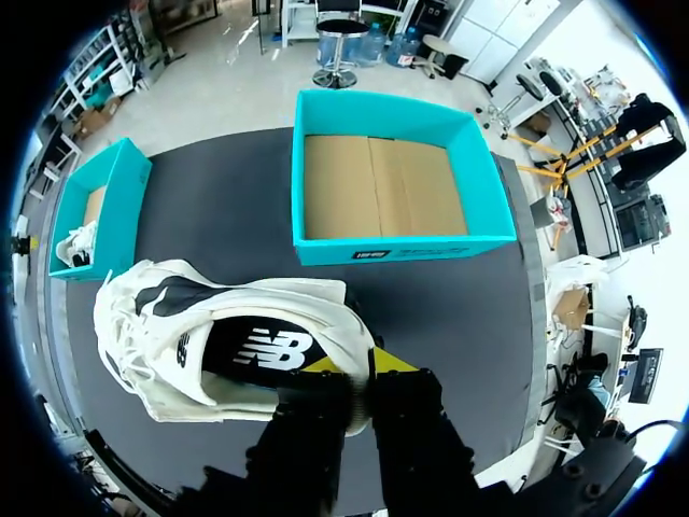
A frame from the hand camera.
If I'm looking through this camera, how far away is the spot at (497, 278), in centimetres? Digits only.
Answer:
47.9
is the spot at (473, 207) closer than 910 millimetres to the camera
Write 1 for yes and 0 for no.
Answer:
1
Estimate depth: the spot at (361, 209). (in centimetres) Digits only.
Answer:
42.9
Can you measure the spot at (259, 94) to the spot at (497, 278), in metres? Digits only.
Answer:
1.968
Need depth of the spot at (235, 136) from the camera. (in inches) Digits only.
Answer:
16.1
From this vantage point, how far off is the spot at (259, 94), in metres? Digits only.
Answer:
1.285
